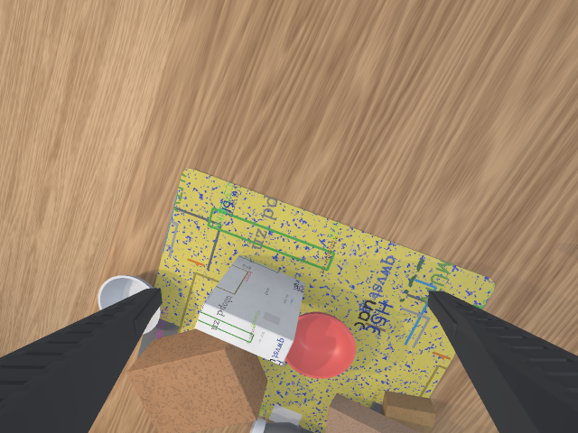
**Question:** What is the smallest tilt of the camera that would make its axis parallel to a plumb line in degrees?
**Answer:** approx. 17°

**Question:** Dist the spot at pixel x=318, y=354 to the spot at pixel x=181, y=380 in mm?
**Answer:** approx. 156 millimetres

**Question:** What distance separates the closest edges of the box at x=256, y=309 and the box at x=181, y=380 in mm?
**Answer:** approx. 48 millimetres

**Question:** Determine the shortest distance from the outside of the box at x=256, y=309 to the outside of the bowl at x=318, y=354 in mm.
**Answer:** approx. 5 millimetres

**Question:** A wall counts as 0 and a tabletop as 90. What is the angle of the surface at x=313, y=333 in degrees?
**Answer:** approx. 90°

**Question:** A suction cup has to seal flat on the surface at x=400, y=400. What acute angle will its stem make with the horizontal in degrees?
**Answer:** approx. 0°

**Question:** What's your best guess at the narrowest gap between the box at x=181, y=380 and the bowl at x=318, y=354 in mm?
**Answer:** approx. 43 millimetres

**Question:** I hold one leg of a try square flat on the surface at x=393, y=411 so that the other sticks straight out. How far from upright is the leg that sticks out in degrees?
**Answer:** approx. 1°

